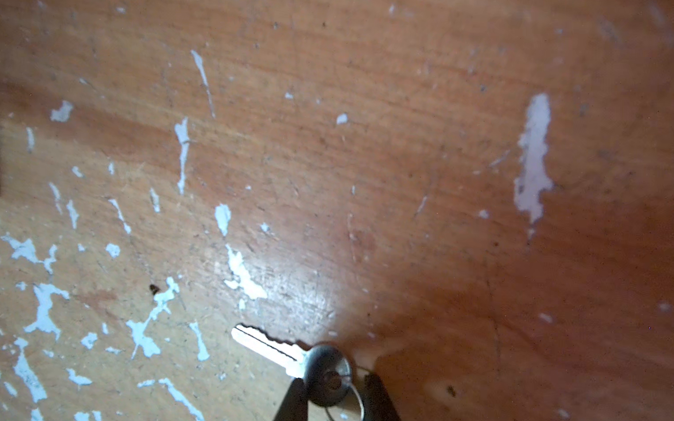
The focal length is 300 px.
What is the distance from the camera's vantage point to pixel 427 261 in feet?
0.278

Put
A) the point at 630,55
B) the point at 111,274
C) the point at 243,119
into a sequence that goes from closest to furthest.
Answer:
the point at 630,55
the point at 243,119
the point at 111,274

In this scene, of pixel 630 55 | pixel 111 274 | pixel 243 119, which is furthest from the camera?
pixel 111 274

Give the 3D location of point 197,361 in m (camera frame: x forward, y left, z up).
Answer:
(0.112, 0.053, -0.054)

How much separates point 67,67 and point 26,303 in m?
0.101

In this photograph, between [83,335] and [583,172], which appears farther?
[83,335]

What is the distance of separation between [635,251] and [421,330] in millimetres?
55

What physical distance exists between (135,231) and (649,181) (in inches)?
6.02

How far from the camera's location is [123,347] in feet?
0.398

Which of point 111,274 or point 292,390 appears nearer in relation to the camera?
point 292,390

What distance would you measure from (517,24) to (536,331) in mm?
73

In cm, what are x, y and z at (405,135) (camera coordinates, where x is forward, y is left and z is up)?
(8.1, -1.8, 1.9)

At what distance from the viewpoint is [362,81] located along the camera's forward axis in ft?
0.269

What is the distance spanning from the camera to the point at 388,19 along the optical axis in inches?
3.08

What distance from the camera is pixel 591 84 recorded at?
0.228 feet

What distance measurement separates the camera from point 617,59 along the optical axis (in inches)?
2.67

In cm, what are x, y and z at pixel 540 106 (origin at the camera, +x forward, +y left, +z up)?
(7.3, -4.9, 2.3)

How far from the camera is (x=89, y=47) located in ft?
0.336

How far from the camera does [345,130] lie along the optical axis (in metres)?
0.085

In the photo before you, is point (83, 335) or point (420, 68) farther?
point (83, 335)

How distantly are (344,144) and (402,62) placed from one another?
25 mm

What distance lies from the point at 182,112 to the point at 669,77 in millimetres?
126

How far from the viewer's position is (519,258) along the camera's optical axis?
7.9cm
